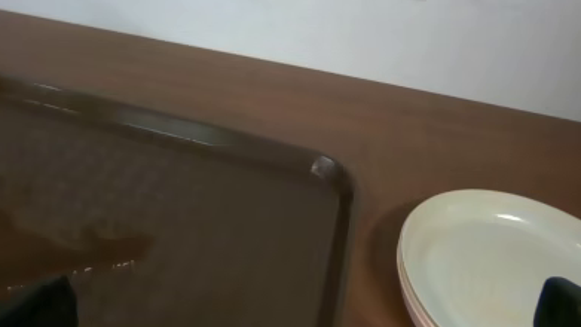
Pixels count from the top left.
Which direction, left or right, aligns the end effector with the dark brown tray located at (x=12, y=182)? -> Left
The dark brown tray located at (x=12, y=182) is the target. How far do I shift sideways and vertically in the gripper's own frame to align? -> Left 21.3 cm and down 11.3 cm
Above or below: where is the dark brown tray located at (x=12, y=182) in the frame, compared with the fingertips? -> Above
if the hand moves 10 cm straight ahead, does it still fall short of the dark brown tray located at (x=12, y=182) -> Yes
